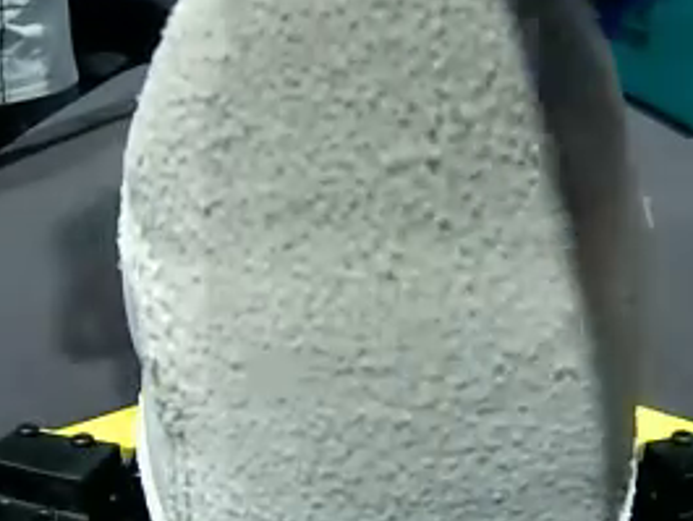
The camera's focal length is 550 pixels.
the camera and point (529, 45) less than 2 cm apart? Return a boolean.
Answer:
false
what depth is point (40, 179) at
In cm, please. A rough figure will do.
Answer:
approximately 39 cm
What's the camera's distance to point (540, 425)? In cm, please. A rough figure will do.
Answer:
approximately 6 cm
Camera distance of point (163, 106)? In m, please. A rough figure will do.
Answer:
approximately 0.06 m
